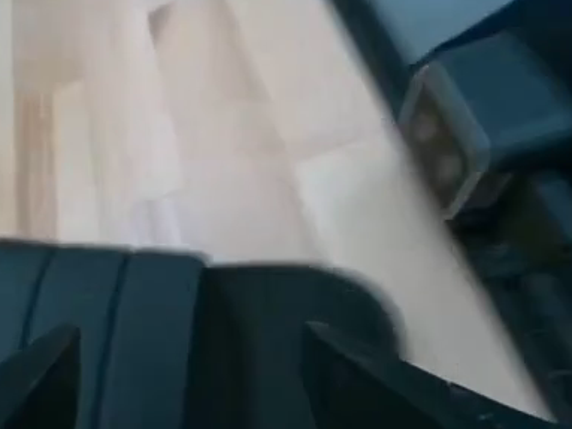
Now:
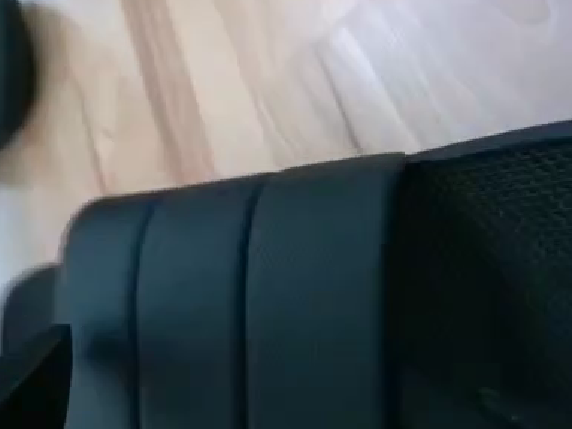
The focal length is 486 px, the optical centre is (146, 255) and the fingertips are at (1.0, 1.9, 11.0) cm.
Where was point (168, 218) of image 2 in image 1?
[61, 266]
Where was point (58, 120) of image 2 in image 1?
out of view
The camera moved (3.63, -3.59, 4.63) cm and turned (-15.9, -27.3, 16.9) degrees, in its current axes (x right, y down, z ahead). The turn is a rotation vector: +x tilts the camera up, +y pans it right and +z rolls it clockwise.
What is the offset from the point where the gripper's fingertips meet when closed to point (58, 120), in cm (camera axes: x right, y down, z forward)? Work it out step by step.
Match in image 1: out of view, so can't triangulate
Depth by eye ≈ 27.6 cm
Right of the camera = (x - centre x) * depth / focal length = (58 - 146) * 27.6 / 486 = -5.0 cm
Down from the camera = (y - centre y) * depth / focal length = (120 - 255) * 27.6 / 486 = -7.7 cm
Offset = (right, down, depth) - fingertips = (-5.0, -7.7, 27.6) - (1.0, 1.9, 11.0) = (-6.0, -9.6, 16.6) cm
Would the fingertips close on that exact spot? no
